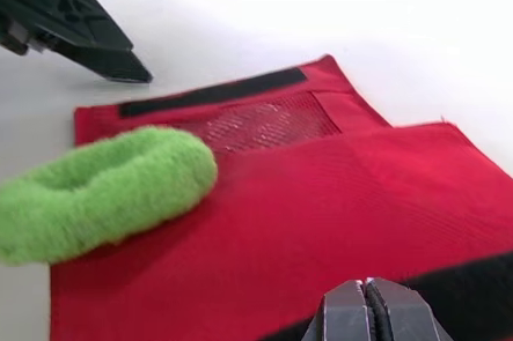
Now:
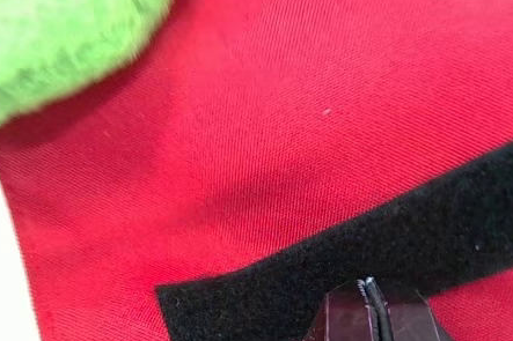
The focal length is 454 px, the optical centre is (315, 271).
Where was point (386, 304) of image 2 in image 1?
on the gripper
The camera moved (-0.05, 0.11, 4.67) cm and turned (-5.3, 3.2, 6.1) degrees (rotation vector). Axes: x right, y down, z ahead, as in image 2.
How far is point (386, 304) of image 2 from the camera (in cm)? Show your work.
In image 1: it moves with the camera, so can't triangulate
Depth: about 8.0 cm
